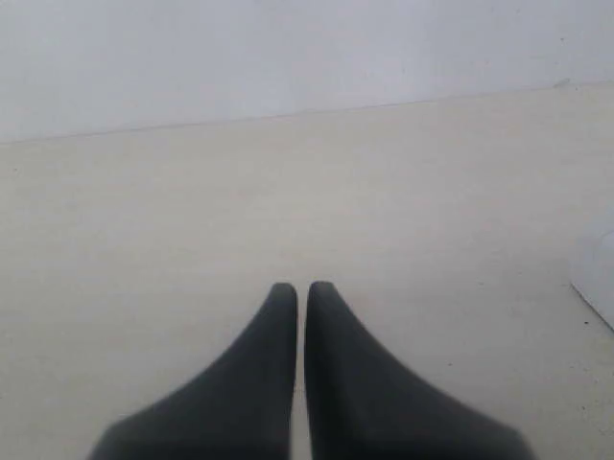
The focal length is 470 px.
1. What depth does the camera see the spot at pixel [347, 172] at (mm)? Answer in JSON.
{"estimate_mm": 505}
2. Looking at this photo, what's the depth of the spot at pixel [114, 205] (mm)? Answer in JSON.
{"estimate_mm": 508}
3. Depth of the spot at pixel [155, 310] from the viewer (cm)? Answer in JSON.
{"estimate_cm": 36.9}
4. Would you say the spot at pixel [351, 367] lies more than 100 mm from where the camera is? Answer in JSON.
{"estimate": false}
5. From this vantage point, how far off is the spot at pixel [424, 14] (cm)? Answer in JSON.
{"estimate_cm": 55.8}
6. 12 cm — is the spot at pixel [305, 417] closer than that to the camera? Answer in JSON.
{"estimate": false}
